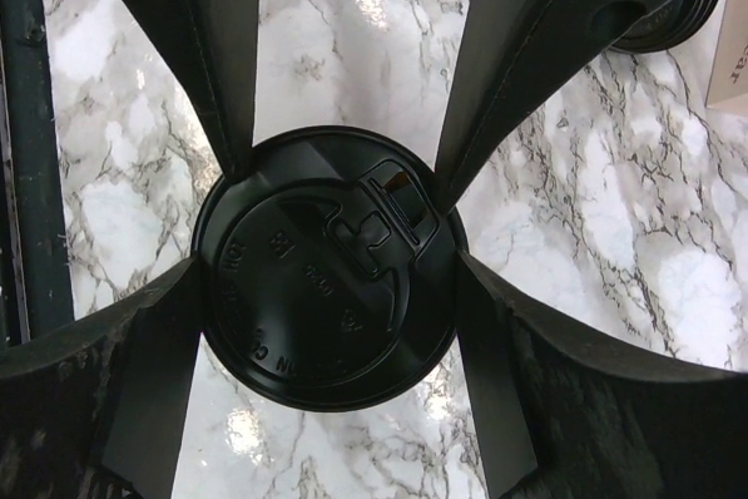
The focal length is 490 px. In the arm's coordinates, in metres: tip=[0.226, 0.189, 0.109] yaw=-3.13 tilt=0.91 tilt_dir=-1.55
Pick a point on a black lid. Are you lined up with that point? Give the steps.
Black lid: pixel (326, 251)
Where the gripper would land, going straight down: (330, 269)
Gap right in the picture ≈ -0.001 m
Gap up in the picture ≈ 0.006 m
Picture right, in the arm's axes = (cos(yaw), sin(yaw)) = (cos(-3.13), sin(-3.13)) = (-1.000, -0.012)
Picture up, in the arm's axes = (-sin(yaw), cos(yaw)) = (0.012, -1.000)
Move = gap right × picture right + gap up × picture up = -0.001 × (-1.000, -0.012) + 0.006 × (0.012, -1.000) = (0.001, -0.006) m
Goal = tip + move = (0.226, 0.189) + (0.001, -0.006) = (0.227, 0.183) m
Length of the move = √(0.001² + (-0.006)²) = 0.006 m
Lined up (within 0.02 m)? 0.006 < 0.02, so yes
